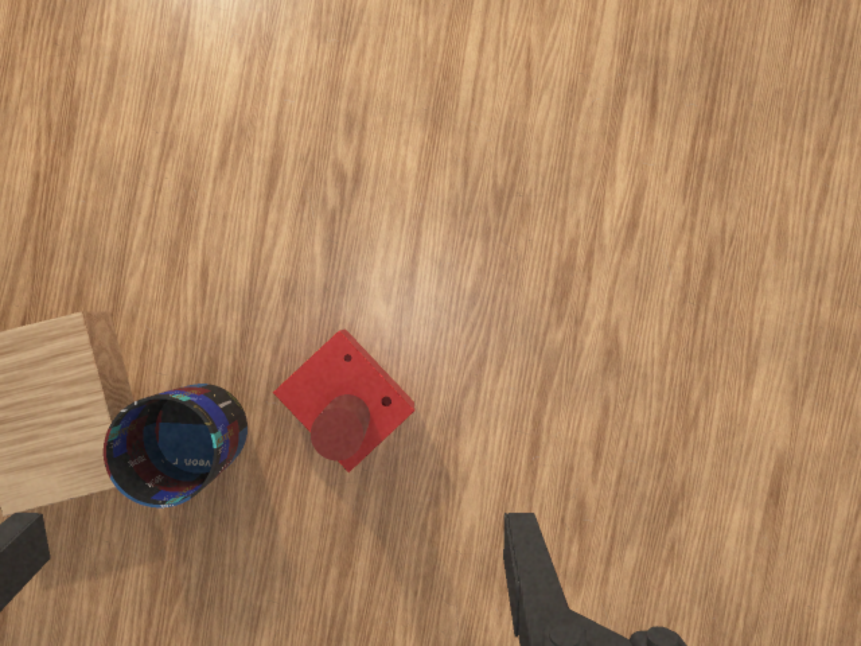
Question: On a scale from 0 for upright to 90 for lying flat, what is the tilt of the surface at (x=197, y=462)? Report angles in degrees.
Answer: roughly 90°

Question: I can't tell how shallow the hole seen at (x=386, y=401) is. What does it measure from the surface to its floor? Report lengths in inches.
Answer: roughly 0.4 inches

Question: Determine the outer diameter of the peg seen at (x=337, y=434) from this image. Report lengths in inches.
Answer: roughly 1.1 inches

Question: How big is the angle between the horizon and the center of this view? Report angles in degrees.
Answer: roughly 88°

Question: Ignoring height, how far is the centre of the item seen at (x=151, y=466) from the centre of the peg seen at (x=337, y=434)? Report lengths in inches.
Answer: roughly 4.1 inches

